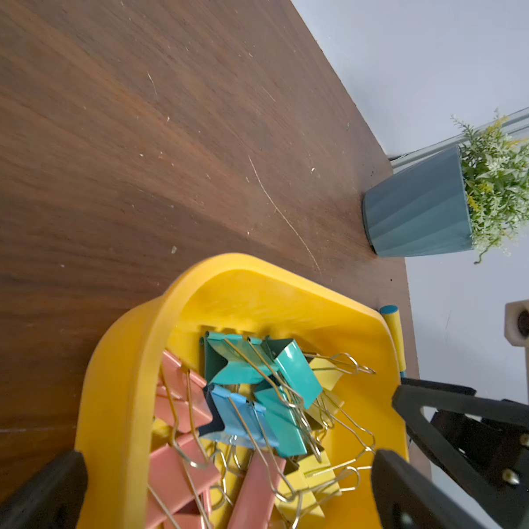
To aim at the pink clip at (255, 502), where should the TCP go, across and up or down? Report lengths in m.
0.017 metres right and 0.092 metres down
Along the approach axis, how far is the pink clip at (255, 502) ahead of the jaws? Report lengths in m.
Approximately 0.038 metres
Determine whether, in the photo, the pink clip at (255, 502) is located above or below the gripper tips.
Below
